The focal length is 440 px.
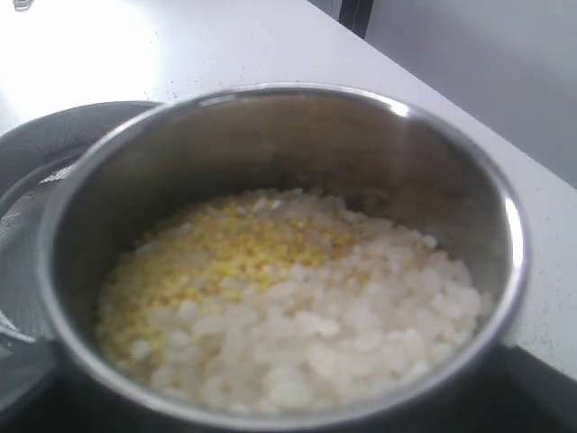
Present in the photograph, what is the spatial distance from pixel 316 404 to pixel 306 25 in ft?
2.106

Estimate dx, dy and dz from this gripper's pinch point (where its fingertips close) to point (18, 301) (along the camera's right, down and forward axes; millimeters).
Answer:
(-167, 34, 160)

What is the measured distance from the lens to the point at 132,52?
1.781 ft

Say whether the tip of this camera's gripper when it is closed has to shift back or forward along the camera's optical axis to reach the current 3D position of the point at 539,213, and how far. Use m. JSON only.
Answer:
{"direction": "forward", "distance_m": 0.280}

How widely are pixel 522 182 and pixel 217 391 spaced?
17.05 inches

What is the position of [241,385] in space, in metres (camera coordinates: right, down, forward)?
(-0.007, 0.030, 0.071)

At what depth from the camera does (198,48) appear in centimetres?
56.7

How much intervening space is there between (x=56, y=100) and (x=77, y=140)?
0.420 feet

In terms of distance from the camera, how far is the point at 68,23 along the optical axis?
1.921 feet

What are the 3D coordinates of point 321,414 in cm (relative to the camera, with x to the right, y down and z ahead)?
(0.5, 3.0, 6.2)

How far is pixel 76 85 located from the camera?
1.586 feet

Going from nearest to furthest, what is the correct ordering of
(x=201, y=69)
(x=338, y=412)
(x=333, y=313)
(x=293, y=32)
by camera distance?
(x=338, y=412)
(x=333, y=313)
(x=201, y=69)
(x=293, y=32)

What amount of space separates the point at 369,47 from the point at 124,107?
372 millimetres

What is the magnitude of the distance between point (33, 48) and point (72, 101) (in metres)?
0.132

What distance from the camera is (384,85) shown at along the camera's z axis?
1.785ft

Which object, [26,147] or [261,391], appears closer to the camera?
[261,391]

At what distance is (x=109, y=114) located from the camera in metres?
0.366

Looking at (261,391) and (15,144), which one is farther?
(15,144)

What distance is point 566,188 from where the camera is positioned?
0.429m

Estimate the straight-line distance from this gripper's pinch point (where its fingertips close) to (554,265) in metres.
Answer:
0.321

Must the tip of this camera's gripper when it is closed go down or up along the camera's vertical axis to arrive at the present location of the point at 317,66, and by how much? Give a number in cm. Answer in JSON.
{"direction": "up", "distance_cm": 19.7}

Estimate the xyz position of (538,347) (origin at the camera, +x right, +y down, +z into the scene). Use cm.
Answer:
(17.0, 10.2, 30.4)

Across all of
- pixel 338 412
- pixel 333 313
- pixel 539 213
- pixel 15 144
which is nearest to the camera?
pixel 338 412

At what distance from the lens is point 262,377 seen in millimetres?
73

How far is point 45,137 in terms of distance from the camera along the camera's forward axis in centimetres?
34.5

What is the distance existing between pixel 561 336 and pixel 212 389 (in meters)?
0.324

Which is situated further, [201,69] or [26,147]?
[201,69]
